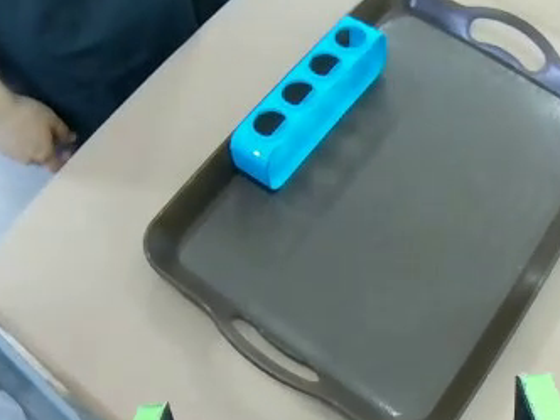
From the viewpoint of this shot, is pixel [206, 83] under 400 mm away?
Nope
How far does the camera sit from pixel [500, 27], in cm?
59.4
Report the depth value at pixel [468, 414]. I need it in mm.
442
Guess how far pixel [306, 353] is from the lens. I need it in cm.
46.9
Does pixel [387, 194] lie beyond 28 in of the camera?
Nope
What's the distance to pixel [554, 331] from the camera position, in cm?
46.5
